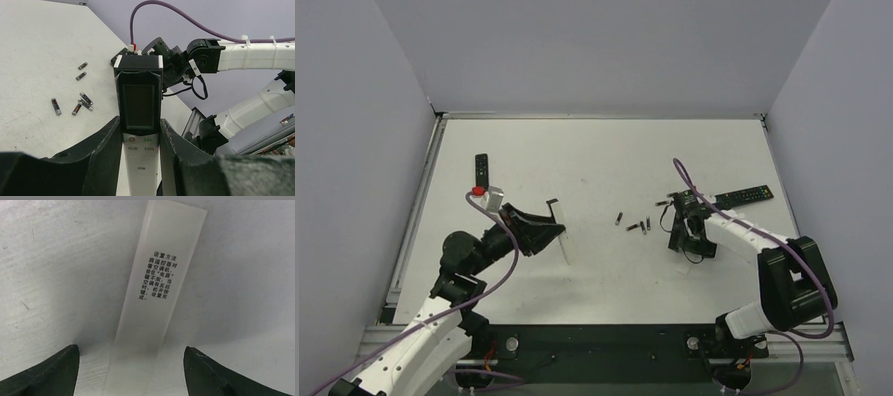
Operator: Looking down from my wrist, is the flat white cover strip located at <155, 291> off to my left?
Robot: No.
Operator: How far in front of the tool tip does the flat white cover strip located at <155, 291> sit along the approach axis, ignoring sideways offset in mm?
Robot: 19
